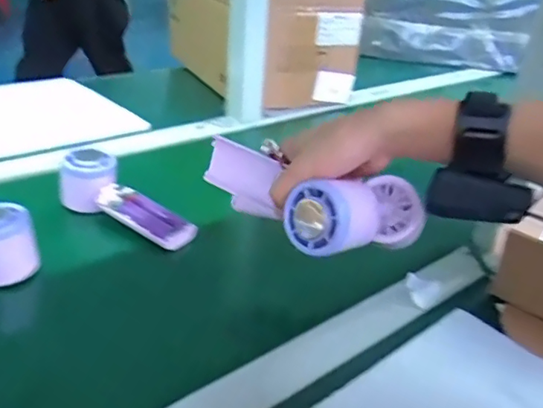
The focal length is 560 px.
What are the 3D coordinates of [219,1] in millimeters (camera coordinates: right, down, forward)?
(-87, -338, 931)

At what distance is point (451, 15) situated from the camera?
1268 millimetres

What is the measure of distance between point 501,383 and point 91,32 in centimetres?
218.2

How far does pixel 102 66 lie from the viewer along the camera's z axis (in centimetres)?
234.4

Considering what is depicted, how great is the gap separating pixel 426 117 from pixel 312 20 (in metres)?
0.52

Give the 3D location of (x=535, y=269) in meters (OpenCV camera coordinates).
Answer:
(0.221, 0.055, 0.469)

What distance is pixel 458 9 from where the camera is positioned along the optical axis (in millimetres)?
1257

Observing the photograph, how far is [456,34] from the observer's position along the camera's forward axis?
4.200ft

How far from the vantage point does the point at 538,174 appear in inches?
15.60

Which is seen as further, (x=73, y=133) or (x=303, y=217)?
(x=73, y=133)

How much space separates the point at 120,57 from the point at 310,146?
2145 mm

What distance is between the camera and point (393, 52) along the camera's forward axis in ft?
4.28

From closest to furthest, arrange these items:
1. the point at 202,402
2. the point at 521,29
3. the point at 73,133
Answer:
the point at 202,402
the point at 73,133
the point at 521,29

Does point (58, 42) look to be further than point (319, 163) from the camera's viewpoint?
Yes

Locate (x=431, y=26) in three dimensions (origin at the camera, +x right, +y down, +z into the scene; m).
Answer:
(0.368, -0.407, 1.282)

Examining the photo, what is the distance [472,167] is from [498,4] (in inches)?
39.66

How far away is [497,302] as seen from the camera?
1.622ft

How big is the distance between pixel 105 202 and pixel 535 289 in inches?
16.33

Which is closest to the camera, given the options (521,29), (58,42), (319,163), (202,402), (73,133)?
(202,402)

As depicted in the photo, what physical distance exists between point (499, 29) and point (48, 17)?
5.372 feet

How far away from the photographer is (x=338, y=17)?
2.934 feet

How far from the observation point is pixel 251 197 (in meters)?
0.48

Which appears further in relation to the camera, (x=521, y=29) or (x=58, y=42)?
(x=58, y=42)
